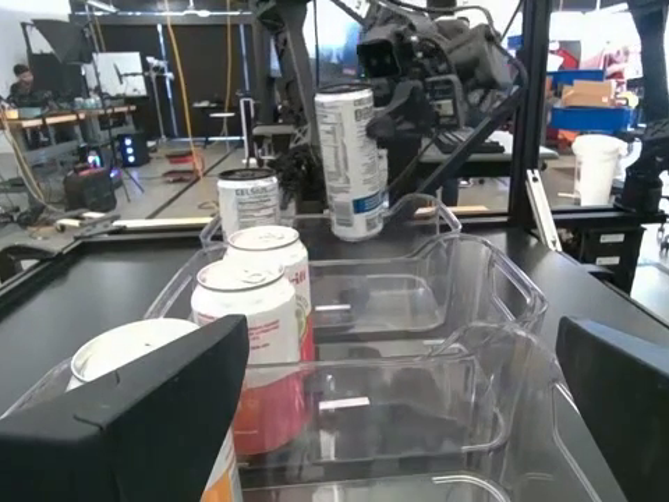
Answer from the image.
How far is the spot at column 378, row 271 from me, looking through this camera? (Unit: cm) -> Somewhere near 44.9 cm.
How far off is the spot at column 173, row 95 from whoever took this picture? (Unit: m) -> Roughly 3.913 m from the viewpoint.
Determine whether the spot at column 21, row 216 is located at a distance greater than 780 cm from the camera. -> no
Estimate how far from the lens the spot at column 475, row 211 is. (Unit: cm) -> I'd estimate 82.4 cm.
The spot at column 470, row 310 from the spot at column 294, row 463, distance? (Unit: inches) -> Roughly 8.2 in.
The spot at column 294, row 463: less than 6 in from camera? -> no
